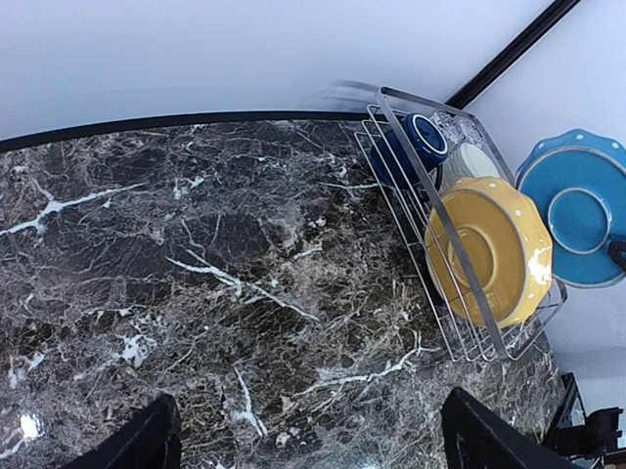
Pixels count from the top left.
Tell me whether the spot at (82, 426) is closer to the camera than the spot at (241, 353).
[a] Yes
[b] No
-> a
Tell me whether the spot at (425, 121) is closer to the camera than the spot at (242, 261).
[a] Yes
[b] No
-> b
Tell me whether the spot at (183, 337) is closer to the camera than the spot at (441, 387).
[a] No
[b] Yes
-> b
What distance is the spot at (37, 69) from the camera at?
[a] 11.9 cm
[b] 6.0 cm
[c] 23.3 cm
-> c
Quick check: how far is the spot at (37, 69) from the spot at (82, 426)?
[a] 33.6 cm
[b] 20.4 cm
-> a
